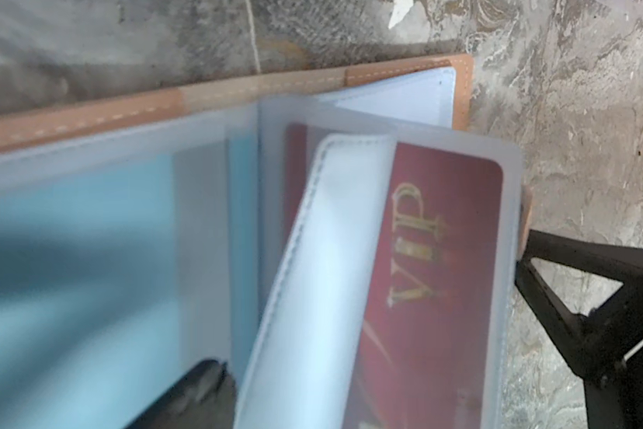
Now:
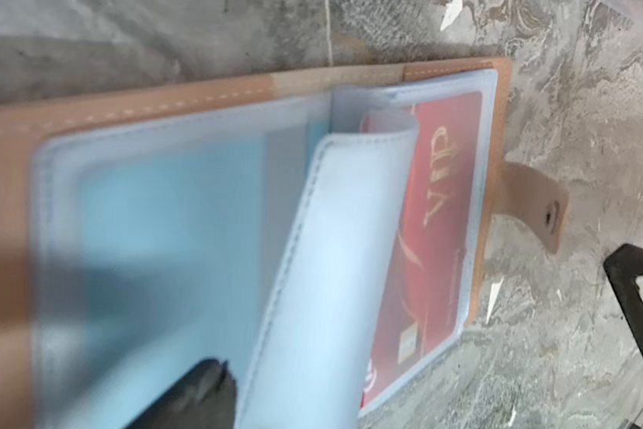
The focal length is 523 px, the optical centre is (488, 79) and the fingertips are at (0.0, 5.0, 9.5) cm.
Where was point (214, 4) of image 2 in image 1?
[107, 13]
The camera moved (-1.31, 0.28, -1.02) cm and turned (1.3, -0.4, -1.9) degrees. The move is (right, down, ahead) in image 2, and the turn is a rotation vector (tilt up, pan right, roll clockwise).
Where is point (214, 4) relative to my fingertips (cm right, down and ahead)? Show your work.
Same point in image 1: (107, 13)
Lens distortion: small
Without the rotation = (107, 13) rotated by (-1.3, 0.4, 1.9) degrees = (116, 13)
Parallax in x = 116 - 214 = -98 px
Pixels from centre = 116 - 488 = -372 px
Depth = (focal length * move right - pixels from centre * move ahead) / parallax = (523 * (-1.31) - (-372) * (-1.02)) / (-98) = (-685.13 - 379.44) / (-98) = -1064.57 / (-98) = 10.9 cm
Right of the camera = (x - centre x) * depth / focal length = (214 - 488) * 10.9 / 523 = -5.7 cm
Down from the camera = (y - centre y) * depth / focal length = (4 - 79) * 10.9 / 523 = -1.6 cm
Offset = (right, down, depth) - fingertips = (-5.7, -1.6, 10.9) - (0.0, 5.0, 9.5) = (-5.7, -6.6, 1.4) cm
Would closing now pinch that exact spot? no
